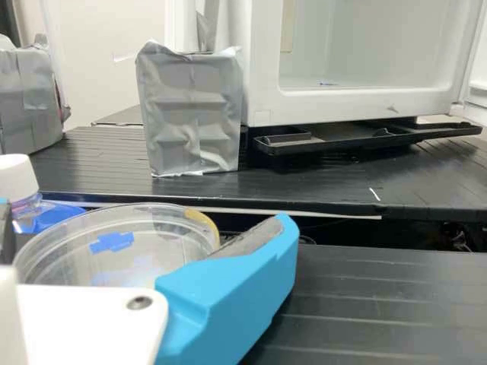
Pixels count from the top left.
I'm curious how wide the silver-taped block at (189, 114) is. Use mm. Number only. 92
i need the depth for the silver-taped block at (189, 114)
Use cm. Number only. 31.1
